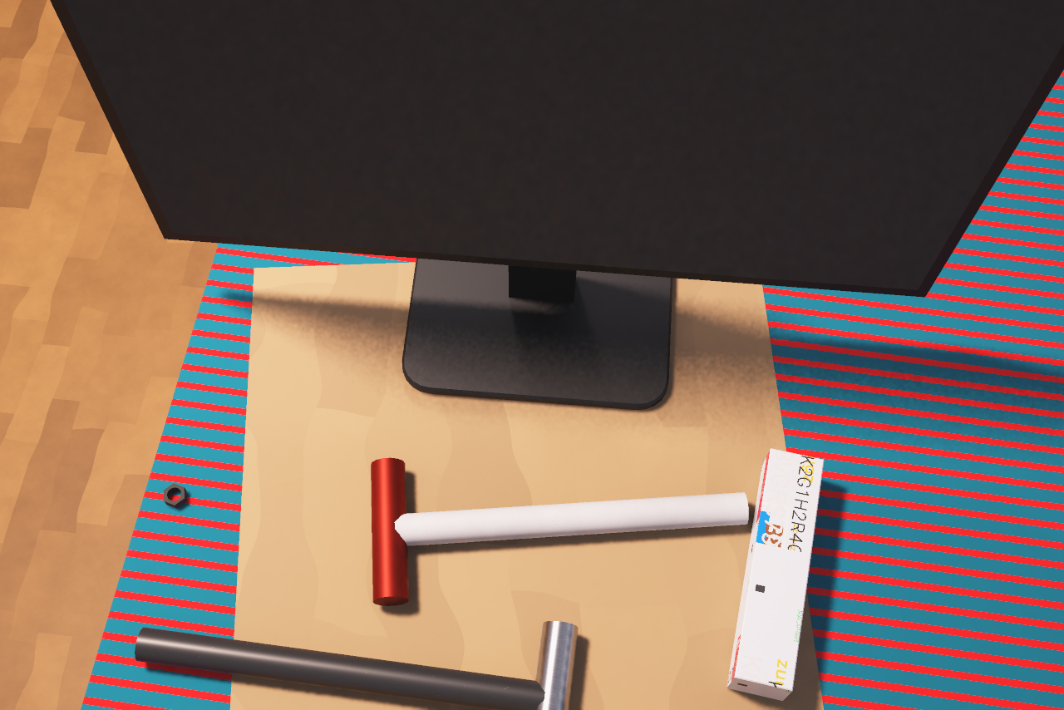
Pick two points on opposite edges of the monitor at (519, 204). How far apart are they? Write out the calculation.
Physical span ≈ 60.7 cm
Endpoints: (148, 204), (981, 204)
Span in the image = 981 - 148 = 833 px
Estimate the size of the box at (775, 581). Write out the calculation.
Physical span ≈ 18.4 cm
Endpoints: (758, 694), (796, 454)
Span in the image = √((796 - 758)² + (694 - 454)²) = 243 px
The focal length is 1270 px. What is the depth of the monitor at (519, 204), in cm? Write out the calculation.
Distance from the camera = focal length · physical span / span in the image = 1270 · 60.7 / 833 = 92.5 cm
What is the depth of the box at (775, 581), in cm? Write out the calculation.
Distance from the camera = focal length · physical span / span in the image = 1270 · 18.4 / 243 = 96.2 cm
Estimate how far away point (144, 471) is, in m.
2.001
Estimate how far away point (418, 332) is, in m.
1.054
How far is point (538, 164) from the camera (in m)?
0.873
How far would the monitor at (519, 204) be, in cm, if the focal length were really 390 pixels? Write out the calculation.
Distance from the camera = focal length · physical span / span in the image = 390 · 60.7 / 833 = 28.4 cm
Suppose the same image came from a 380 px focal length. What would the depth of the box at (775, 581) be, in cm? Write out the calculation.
Distance from the camera = focal length · physical span / span in the image = 380 · 18.4 / 243 = 28.8 cm
